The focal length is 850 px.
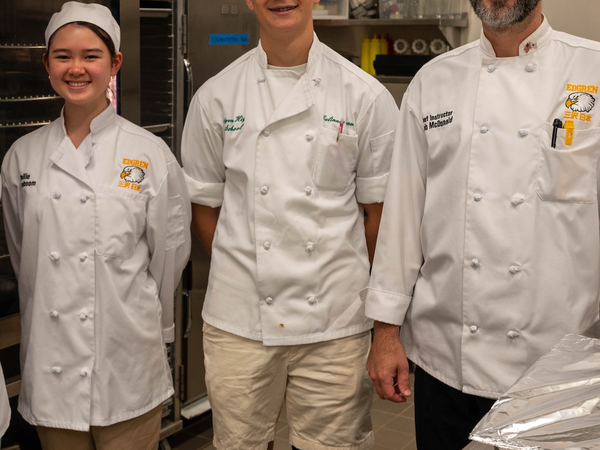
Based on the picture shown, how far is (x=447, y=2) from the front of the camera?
173 inches

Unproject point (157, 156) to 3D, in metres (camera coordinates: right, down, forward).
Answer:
(-0.37, -0.18, 2.22)

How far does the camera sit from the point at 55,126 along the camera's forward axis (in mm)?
2164

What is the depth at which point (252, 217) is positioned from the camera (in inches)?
85.1

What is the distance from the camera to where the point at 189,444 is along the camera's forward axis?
137 inches

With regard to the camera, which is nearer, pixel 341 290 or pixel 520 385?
pixel 520 385

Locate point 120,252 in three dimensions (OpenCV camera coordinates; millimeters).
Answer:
(-450, 69, 2119)

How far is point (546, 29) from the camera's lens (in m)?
1.85

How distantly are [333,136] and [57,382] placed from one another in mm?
921

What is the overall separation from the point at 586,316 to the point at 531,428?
31.8 inches

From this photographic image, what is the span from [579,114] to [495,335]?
1.61 ft

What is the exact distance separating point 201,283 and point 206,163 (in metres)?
1.27

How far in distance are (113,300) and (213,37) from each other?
63.7 inches

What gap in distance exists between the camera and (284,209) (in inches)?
83.8

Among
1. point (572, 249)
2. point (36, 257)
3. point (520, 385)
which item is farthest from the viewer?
point (36, 257)

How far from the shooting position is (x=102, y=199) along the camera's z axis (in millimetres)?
2098

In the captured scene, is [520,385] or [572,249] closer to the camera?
[520,385]

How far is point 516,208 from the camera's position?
1.81 m

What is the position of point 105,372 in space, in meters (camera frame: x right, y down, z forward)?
(-0.49, 0.37, 2.12)

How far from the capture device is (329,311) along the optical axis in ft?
7.07

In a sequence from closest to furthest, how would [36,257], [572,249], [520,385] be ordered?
[520,385], [572,249], [36,257]

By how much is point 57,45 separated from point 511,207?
116 centimetres

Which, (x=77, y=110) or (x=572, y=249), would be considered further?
(x=77, y=110)
